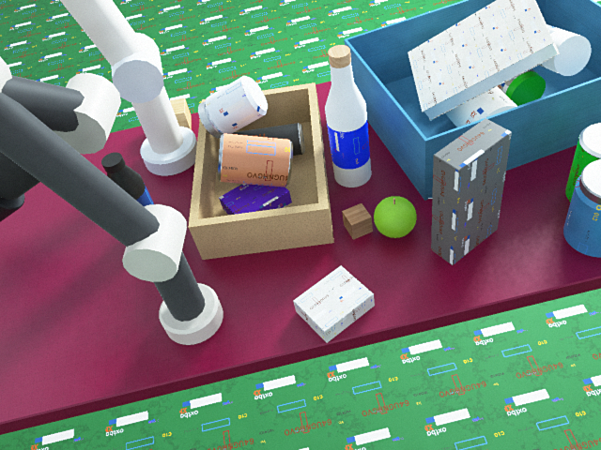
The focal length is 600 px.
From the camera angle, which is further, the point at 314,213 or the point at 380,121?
the point at 380,121

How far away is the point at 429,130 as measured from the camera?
102.2 cm

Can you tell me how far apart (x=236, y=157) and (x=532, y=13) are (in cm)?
49.0

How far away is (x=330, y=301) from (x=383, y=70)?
0.505m

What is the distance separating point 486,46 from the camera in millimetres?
925

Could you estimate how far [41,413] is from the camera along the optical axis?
0.778m

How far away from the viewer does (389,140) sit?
0.988 meters

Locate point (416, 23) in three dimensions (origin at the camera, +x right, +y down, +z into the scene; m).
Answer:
(0.203, -0.353, 1.056)

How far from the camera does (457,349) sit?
1702 mm

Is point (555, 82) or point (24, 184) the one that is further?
point (555, 82)

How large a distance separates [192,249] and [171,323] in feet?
0.521

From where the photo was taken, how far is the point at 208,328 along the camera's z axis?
31.42 inches

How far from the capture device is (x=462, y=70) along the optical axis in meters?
0.934

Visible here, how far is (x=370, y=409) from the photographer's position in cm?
162.3

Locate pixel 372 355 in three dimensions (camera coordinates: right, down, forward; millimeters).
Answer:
(206, 375, 1727)

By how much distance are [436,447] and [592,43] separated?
102.0cm

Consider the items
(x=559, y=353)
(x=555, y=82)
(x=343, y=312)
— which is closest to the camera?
(x=343, y=312)
